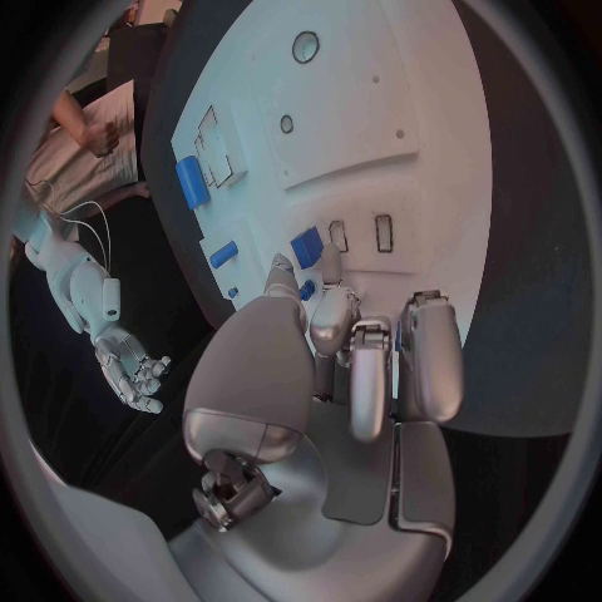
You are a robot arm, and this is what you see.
Q1. How wide is the small blue block, for grasping purposes in inches?
A1. Somewhere near 1.0 inches.

Q2. Quick one: depth of the small blue block in inches?
A2. Around 5.3 inches.

